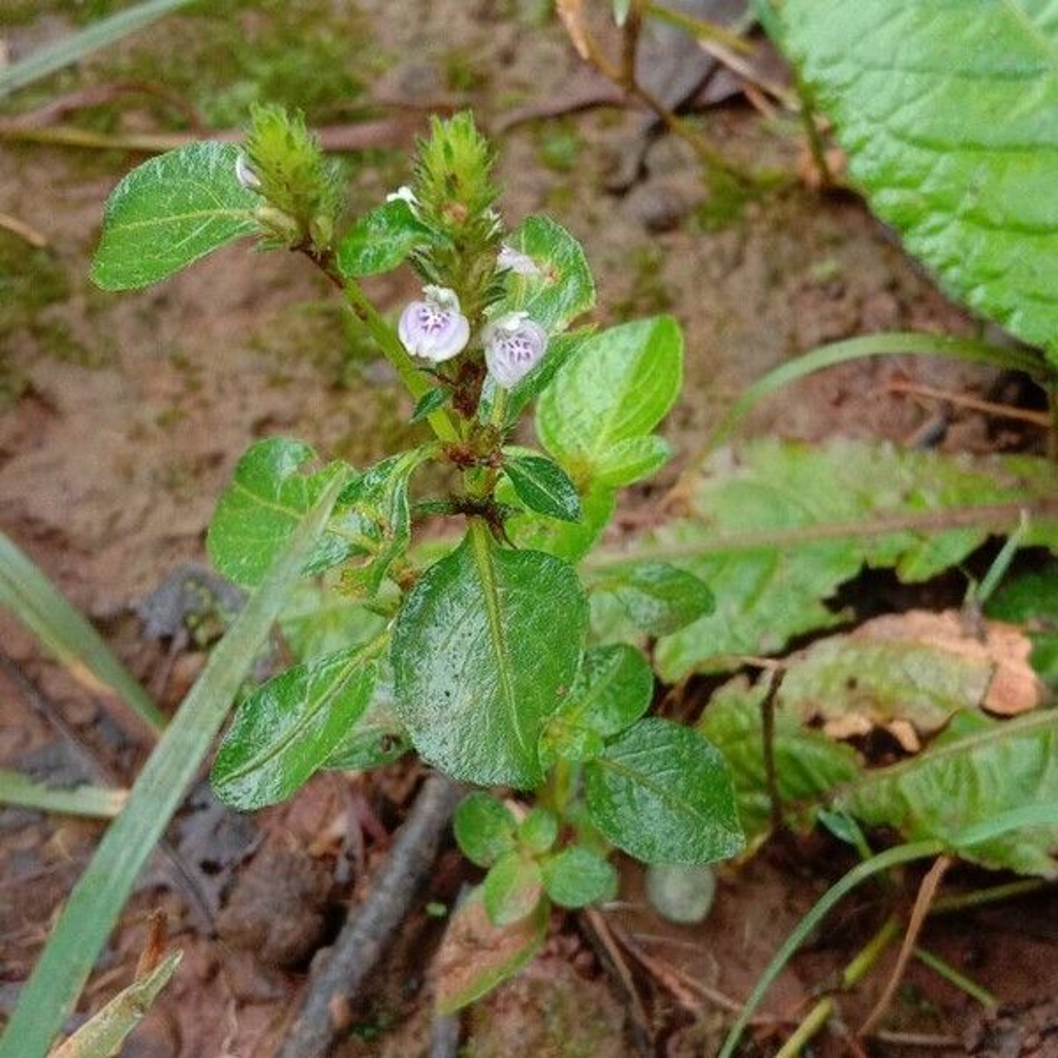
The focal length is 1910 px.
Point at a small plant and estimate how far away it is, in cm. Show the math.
Location: (496, 496)
Edge pixels: (270, 108), (595, 898)
Apparent span = sqrt((595 - 270)^2 + (898 - 108)^2) = 854 px
Physical span: about 11.6 cm
Depth = focal length * physical span / apparent span = 1910 * 11.6 / 854 = 25.9 cm
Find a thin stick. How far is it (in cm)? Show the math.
Location: (908, 942)
Edge pixels: (863, 1037), (946, 856)
Apparent span = sqrt((946 - 863)^2 + (1037 - 856)^2) = 199 px
Physical span: about 3.2 cm
Depth = focal length * physical span / apparent span = 1910 * 3.2 / 199 = 30.7 cm
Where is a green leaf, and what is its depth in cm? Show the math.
Location: (487, 658)
Edge pixels: (462, 778), (505, 549)
Apparent span = sqrt((505 - 462)^2 + (778 - 549)^2) = 233 px
Physical span: about 3.1 cm
Depth = focal length * physical span / apparent span = 1910 * 3.1 / 233 = 25.4 cm
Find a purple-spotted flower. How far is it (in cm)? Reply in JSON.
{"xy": [434, 325], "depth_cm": 23.6}
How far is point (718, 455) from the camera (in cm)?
38.2
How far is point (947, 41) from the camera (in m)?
0.340
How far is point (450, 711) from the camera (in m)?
0.253
